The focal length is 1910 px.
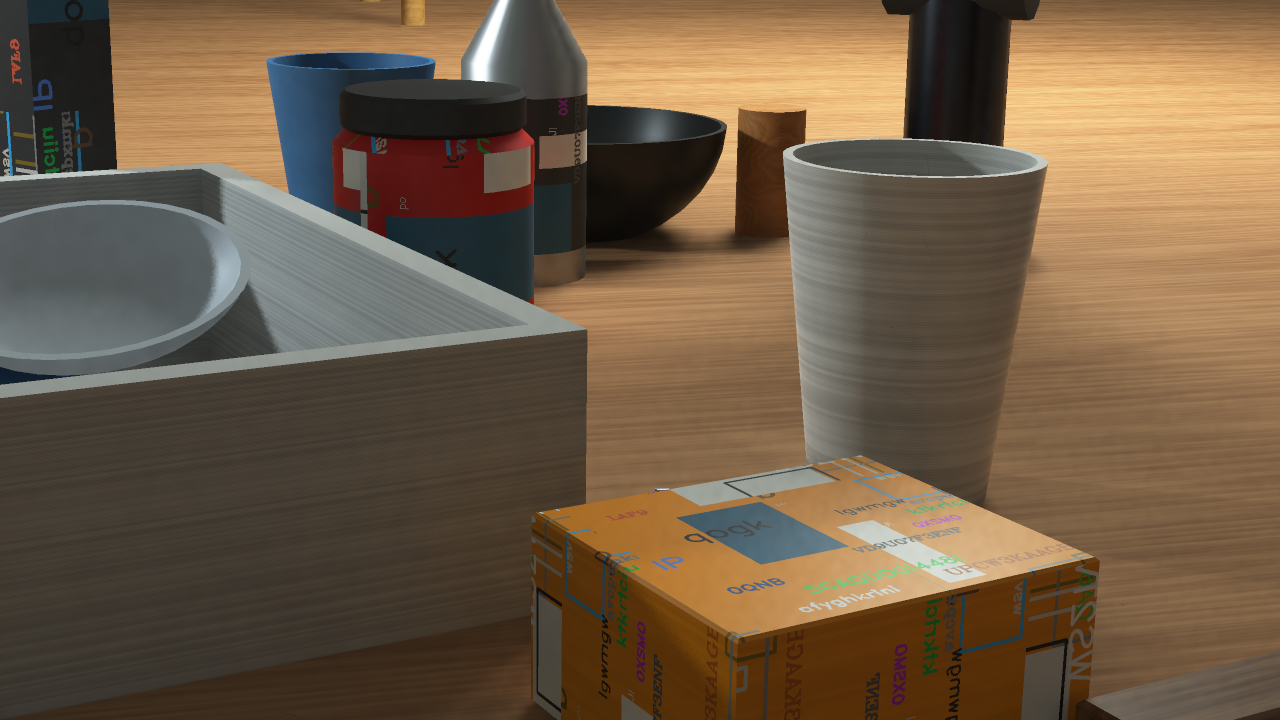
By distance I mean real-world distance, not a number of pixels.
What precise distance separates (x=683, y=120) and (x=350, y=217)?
364 mm

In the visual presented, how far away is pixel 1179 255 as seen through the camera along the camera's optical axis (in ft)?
3.202

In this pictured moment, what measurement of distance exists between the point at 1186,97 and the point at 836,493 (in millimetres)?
1303

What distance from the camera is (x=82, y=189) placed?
2.305ft

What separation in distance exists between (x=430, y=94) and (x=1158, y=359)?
12.13 inches

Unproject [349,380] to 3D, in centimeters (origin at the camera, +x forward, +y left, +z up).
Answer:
(45.6, 6.9, -0.5)

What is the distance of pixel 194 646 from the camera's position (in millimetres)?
452

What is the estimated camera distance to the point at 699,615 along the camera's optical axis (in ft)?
1.238

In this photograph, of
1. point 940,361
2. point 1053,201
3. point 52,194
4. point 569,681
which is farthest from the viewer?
point 1053,201

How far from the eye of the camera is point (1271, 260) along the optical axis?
968 mm

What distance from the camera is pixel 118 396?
42.9cm

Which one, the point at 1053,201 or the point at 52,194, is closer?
the point at 52,194

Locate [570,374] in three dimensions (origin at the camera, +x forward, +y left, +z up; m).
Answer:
(0.486, 0.018, -0.004)

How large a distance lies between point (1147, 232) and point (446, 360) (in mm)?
657

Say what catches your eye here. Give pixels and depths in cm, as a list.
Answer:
- box (806, 604): 38.3 cm
- cup (909, 298): 55.0 cm

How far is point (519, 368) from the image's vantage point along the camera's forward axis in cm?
47.9

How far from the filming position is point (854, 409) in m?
0.568
